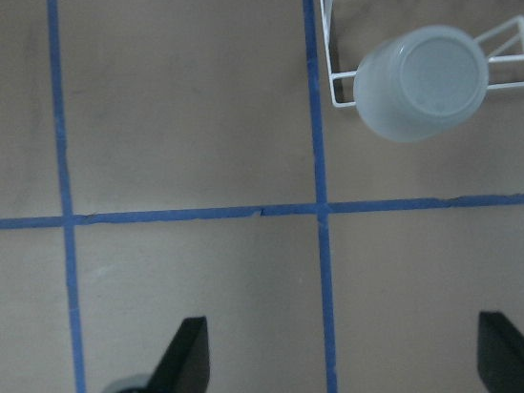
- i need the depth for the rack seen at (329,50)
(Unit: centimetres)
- 40.5 centimetres
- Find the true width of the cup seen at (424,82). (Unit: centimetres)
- 6.0 centimetres
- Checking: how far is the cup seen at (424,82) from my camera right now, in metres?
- 0.252 metres
